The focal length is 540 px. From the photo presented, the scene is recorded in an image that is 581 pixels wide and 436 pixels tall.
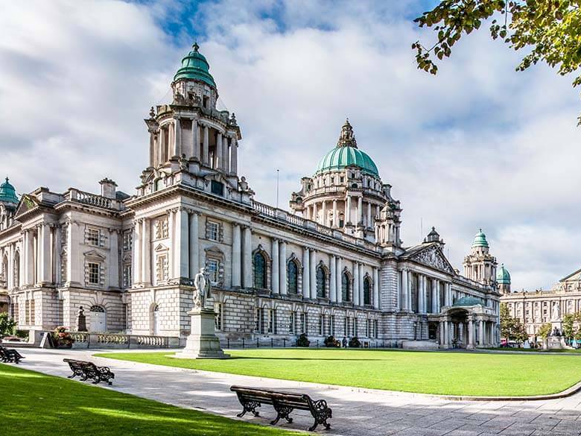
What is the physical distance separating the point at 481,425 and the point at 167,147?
158 feet

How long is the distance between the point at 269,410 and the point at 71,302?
40582 mm

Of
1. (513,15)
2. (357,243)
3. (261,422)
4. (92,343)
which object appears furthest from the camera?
(357,243)

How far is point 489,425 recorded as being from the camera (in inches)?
468

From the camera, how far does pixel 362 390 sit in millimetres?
16969

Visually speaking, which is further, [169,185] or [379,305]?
[379,305]

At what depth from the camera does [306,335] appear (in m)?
62.3

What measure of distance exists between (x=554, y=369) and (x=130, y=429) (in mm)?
25113

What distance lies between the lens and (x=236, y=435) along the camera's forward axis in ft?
32.6

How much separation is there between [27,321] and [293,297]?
91.2 feet

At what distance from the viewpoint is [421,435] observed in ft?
35.6

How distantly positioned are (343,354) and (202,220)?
18062 millimetres

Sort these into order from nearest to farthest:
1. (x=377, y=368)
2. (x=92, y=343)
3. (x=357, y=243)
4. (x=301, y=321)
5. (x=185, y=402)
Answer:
(x=185, y=402)
(x=377, y=368)
(x=92, y=343)
(x=301, y=321)
(x=357, y=243)

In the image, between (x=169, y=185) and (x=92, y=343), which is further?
(x=169, y=185)

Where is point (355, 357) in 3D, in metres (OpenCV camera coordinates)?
(4.42, 9.43, 36.29)

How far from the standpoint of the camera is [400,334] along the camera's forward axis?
3102 inches

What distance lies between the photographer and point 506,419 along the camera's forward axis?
12.5m

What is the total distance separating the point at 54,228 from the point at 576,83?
49.5m

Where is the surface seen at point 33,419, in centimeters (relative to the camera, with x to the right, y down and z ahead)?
(-487, 381, 1028)

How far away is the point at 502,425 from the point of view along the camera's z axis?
39.0 feet

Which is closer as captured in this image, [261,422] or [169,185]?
[261,422]

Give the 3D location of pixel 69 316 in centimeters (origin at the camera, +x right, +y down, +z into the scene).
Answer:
(-1989, 886, 4886)

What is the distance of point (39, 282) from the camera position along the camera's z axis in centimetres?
5246
